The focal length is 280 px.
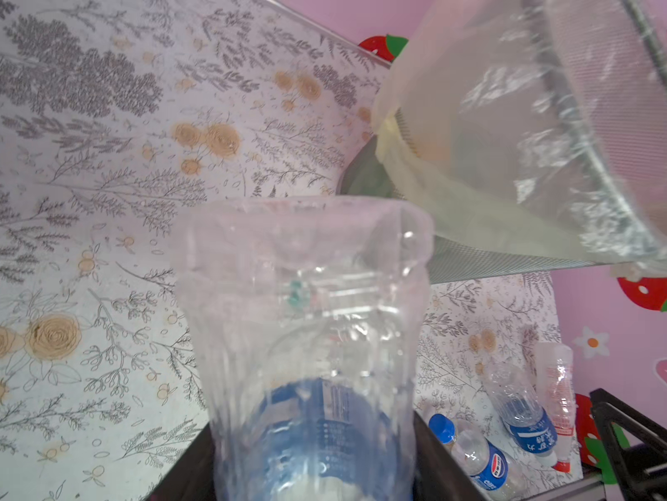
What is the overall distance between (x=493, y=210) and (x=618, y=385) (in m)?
0.66

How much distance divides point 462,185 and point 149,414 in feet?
1.10

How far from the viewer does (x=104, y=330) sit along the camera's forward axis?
259mm

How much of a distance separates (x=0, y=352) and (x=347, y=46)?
58.3cm

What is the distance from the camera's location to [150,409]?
0.859 ft

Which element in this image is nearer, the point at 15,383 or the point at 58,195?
the point at 15,383

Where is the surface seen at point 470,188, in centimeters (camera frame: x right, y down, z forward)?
(9.1, -3.8, 19.4)

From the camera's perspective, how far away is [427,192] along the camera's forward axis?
22.0 centimetres

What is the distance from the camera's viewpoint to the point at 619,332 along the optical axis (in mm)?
592

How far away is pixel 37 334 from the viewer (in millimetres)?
236

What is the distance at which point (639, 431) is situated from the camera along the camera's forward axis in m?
0.30

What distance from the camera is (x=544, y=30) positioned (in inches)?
6.26

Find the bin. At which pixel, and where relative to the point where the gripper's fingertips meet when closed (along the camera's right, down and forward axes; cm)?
[536,151], offset (11.7, -10.4, 6.9)

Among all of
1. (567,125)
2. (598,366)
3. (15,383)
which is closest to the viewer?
(567,125)

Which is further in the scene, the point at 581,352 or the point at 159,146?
the point at 581,352

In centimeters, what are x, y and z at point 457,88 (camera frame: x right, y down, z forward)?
(7.4, -9.0, 17.5)

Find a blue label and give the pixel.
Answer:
(320, 426)

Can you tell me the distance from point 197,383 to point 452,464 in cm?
28.9

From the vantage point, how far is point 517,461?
0.47 m
